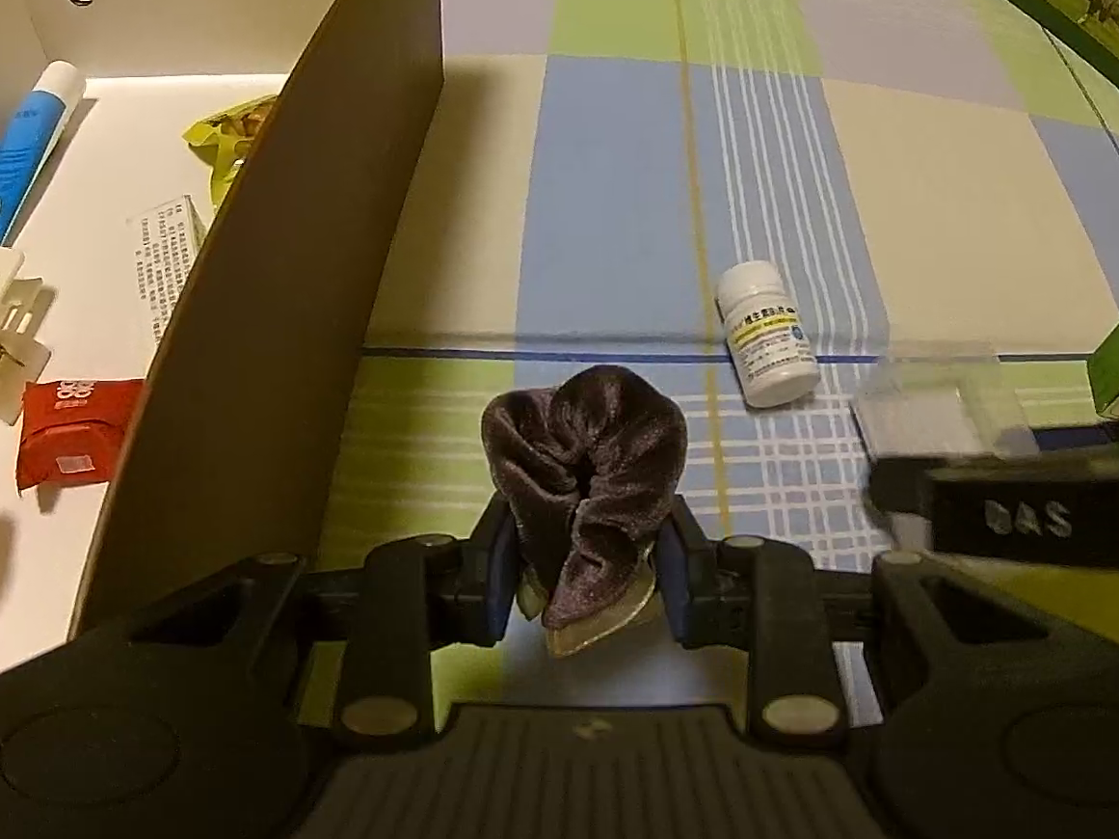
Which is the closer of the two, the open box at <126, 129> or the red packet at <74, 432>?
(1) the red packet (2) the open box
1
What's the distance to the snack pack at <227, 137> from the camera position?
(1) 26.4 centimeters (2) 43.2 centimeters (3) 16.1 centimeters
1
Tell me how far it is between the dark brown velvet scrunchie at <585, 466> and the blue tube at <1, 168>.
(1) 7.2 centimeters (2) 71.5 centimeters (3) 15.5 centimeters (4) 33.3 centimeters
4
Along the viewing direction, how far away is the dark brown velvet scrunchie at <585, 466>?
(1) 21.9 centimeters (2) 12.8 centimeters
2
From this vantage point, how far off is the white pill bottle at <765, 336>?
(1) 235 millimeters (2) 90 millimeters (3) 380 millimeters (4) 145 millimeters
1
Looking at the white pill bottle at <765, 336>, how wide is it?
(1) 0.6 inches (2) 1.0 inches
2
